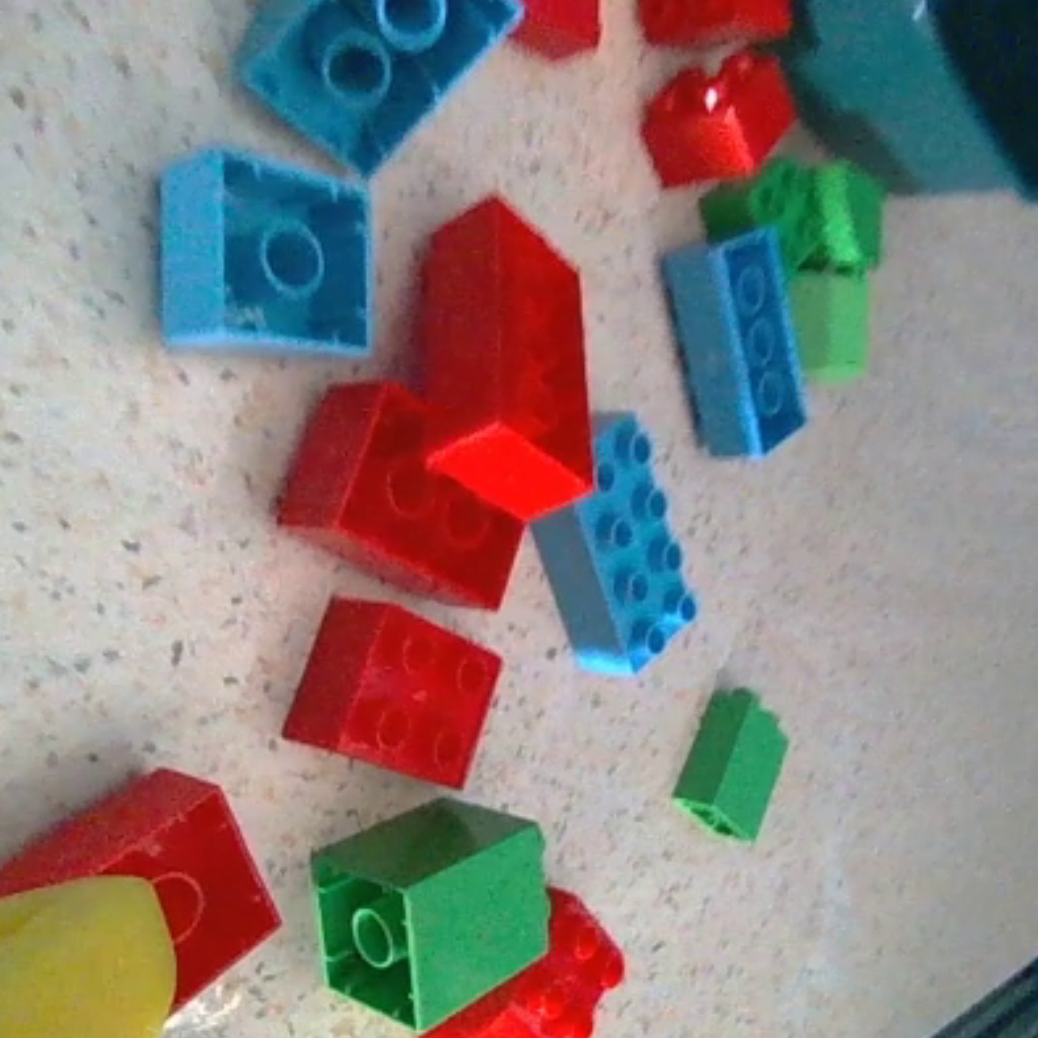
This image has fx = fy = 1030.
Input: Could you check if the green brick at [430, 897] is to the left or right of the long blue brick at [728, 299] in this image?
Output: left
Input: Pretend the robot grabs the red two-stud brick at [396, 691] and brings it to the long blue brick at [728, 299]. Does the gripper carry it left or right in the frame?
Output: right
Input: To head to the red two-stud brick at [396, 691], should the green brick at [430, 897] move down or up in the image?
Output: up
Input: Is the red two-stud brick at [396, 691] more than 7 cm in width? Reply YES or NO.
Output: NO
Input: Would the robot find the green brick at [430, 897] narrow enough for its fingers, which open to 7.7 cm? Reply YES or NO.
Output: YES
